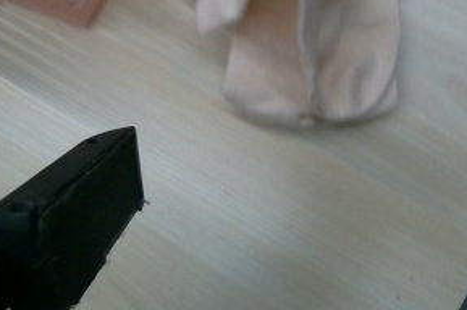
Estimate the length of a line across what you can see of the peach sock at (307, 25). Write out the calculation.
True span ~ 10.7 cm
Edge pixels: (197, 25), (399, 25)
Span in the image = 399 - 197 = 202 px
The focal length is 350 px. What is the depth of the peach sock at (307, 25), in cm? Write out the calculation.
Distance from the camera = focal length * true span / span in the image = 350 * 10.7 / 202 = 18.5 cm
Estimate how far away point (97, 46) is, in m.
0.201
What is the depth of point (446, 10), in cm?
17.9
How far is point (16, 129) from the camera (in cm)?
20.4
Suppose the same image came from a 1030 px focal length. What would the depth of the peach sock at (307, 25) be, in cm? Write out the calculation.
Distance from the camera = focal length * true span / span in the image = 1030 * 10.7 / 202 = 54.6 cm
